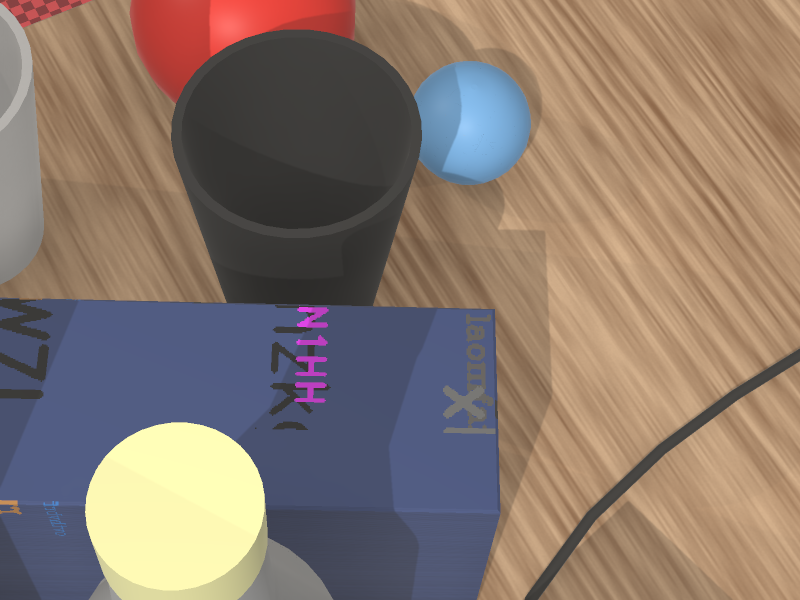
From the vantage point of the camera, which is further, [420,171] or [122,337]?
[420,171]

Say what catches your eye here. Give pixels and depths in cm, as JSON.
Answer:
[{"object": "ball", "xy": [472, 122], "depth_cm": 54.3}]

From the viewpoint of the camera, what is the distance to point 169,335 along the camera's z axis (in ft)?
1.45

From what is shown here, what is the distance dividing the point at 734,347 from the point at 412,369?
157mm

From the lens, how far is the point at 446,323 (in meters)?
0.45

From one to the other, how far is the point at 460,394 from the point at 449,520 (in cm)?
3.4

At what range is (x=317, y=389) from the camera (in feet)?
1.43

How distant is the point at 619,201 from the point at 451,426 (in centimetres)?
17.3

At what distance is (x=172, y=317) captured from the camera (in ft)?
1.46

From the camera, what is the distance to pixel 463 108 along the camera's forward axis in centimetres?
54.4

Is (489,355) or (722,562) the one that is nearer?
(489,355)

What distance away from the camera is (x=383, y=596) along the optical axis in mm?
484

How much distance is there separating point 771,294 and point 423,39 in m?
0.16

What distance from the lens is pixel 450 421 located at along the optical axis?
0.43 metres

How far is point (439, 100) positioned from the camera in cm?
54.7

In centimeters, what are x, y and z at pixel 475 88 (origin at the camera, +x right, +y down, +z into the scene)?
(2.5, -7.1, 54.5)

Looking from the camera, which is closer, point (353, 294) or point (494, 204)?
point (353, 294)

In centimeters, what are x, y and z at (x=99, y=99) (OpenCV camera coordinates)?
(-10.9, -7.3, 58.8)
